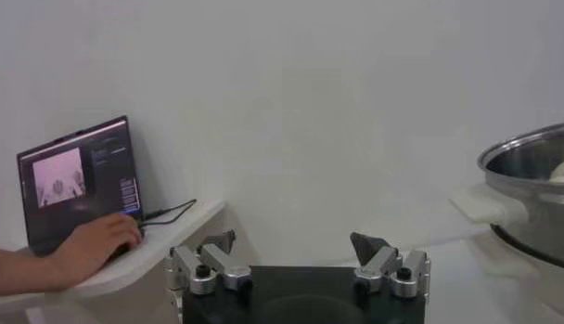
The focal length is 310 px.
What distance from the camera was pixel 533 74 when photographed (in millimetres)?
539

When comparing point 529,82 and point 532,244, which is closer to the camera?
point 532,244

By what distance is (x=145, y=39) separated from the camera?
697 millimetres

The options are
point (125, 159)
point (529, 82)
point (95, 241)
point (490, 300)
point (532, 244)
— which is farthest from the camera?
point (125, 159)

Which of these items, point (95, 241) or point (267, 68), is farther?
point (267, 68)

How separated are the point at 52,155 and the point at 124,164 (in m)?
0.226

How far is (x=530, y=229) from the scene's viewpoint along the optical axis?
0.846 feet

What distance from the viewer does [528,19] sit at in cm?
53.1

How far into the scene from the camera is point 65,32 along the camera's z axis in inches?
29.31

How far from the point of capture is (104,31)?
72.0cm

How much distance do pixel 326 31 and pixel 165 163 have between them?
45.9cm

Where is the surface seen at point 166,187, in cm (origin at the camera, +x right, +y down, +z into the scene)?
(-27.4, 6.2, 72.4)

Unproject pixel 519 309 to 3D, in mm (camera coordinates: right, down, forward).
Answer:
(291, 181, 369)

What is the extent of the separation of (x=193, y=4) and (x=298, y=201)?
18.96 inches

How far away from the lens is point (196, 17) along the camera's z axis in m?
0.663

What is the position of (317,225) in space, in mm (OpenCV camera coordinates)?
(76, 134, 651)

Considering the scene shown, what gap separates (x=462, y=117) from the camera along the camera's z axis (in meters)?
0.569

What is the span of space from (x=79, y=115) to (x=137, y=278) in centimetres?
55.5

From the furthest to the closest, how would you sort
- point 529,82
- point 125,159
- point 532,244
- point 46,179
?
point 46,179 → point 125,159 → point 529,82 → point 532,244

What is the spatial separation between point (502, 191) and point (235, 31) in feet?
1.845

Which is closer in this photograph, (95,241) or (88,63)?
(95,241)

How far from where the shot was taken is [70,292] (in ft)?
1.272

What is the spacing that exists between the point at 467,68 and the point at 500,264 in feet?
1.335
